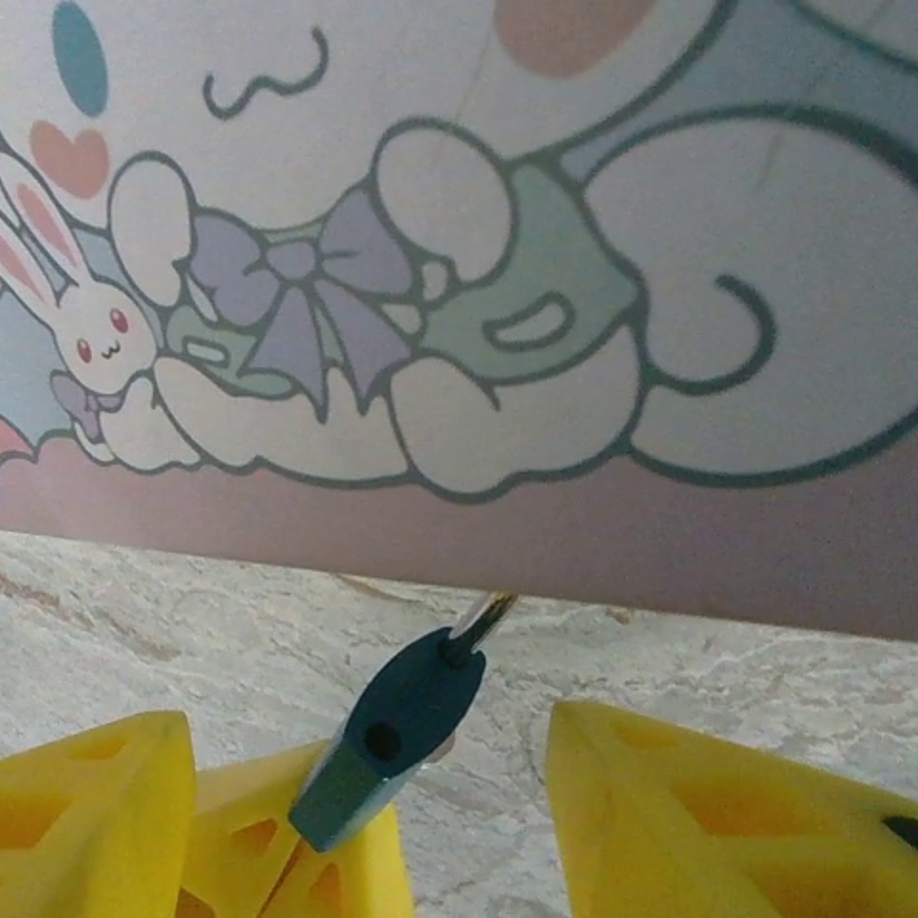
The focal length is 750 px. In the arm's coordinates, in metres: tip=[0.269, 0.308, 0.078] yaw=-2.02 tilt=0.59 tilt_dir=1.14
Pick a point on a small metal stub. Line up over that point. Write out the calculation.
Small metal stub: pixel (480, 622)
Spot straight below the gripper: (370, 742)
Error right in the image ≈ 0.006 m
Error up in the image ≈ 0.012 m
Image right, in the arm's axes = (cos(yaw), sin(yaw)) = (cos(-2.02), sin(-2.02)) = (-0.434, -0.901)
Image up, in the arm's axes = (-sin(yaw), cos(yaw)) = (0.901, -0.434)
Move = error right * image right + error up * image up = 0.006 * (-0.434, -0.901) + 0.012 * (0.901, -0.434) = (0.008, -0.011) m
New position = tip + move = (0.269, 0.308) + (0.008, -0.011) = (0.277, 0.297) m
Length of the move = sqrt(0.008^2 + (-0.011)^2) = 0.014 m
Already lined up (within 0.02 m)? 0.014 < 0.02, so yes
